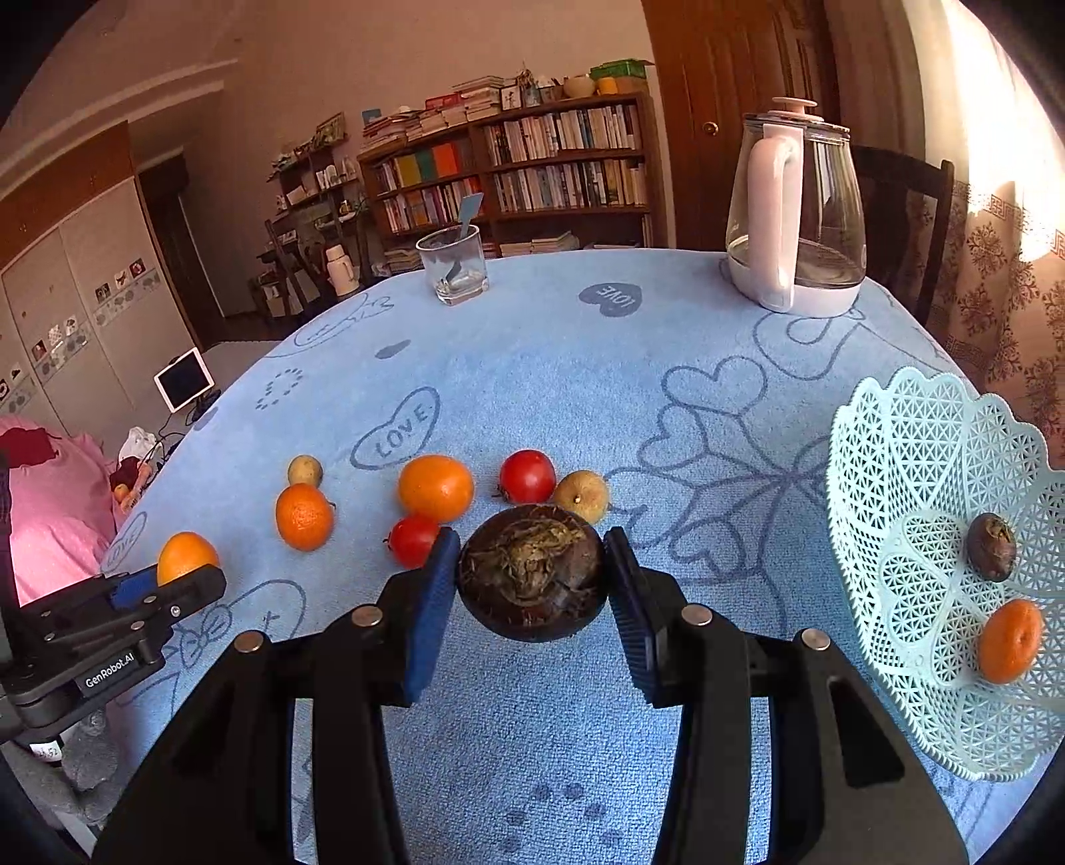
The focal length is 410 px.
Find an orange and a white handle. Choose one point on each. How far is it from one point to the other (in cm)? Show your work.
Orange: pixel (434, 488), depth ≈ 20.0 cm
White handle: pixel (774, 170), depth ≈ 20.7 cm
Offset in the image plane ≈ 31.1 cm
Depth offset = 20.7 − 20.0 = 0.7 cm
Distance = √(offset in the image plane² + depth offset²) = √(31.1² + 0.7²) = 31.1 cm
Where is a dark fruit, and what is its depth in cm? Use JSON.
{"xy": [530, 569], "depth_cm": 9.8}
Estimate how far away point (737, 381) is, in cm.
25.0
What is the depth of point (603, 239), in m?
1.794
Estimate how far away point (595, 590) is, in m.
0.100
